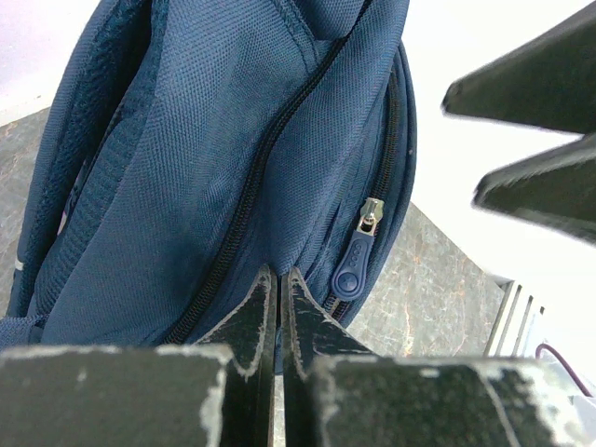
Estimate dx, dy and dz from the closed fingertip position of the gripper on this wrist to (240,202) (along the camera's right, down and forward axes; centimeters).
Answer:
(-1.4, -2.7, -0.5)

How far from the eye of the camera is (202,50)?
0.326 feet

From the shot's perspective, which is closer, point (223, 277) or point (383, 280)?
point (223, 277)

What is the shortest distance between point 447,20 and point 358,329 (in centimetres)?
46.5

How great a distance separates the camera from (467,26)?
582 mm

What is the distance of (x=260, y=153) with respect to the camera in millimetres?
141

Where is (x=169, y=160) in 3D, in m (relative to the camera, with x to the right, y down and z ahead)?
(-0.035, -0.017, 0.109)

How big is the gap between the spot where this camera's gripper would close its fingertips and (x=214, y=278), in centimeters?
2.5

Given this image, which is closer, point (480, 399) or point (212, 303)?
point (480, 399)

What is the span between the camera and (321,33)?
0.400 feet

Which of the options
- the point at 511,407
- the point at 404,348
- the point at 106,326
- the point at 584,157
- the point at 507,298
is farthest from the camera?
the point at 507,298

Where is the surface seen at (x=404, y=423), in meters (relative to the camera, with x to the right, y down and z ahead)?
(0.008, 0.015, 0.031)

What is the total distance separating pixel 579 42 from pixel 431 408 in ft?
0.585

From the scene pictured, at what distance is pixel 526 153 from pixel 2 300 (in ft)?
2.361

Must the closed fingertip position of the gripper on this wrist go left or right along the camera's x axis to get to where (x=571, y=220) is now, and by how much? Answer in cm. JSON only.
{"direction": "right", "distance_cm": 9.4}

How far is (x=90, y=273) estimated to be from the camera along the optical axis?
125 millimetres

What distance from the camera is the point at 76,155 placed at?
0.130 m

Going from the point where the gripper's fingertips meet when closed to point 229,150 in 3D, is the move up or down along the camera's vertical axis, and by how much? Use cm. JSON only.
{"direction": "up", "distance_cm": 4.3}

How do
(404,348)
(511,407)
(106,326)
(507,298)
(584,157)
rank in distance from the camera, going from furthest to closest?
(507,298)
(404,348)
(106,326)
(584,157)
(511,407)

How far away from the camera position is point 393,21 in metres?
0.140

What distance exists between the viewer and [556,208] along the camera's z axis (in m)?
0.129

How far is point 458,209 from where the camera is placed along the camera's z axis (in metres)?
0.739

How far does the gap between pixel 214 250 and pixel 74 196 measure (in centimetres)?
5.3

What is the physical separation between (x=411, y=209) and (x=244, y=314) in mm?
680

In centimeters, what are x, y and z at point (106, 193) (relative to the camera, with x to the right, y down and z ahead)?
(-5.6, -0.9, 11.5)

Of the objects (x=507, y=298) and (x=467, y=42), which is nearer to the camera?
(x=467, y=42)

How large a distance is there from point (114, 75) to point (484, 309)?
72.8 cm
